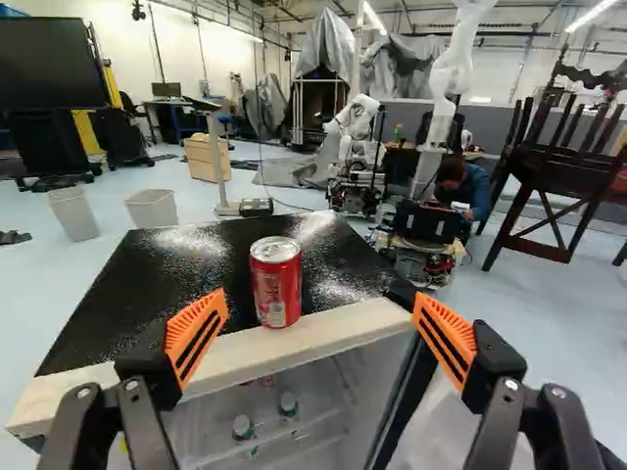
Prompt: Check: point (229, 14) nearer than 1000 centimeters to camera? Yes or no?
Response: yes

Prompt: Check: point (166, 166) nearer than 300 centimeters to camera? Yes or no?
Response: no

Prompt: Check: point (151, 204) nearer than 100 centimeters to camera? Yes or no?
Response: no

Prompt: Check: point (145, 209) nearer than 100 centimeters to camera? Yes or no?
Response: no

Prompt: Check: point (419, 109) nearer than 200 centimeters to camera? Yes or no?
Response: no

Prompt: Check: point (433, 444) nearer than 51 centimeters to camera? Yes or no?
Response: yes

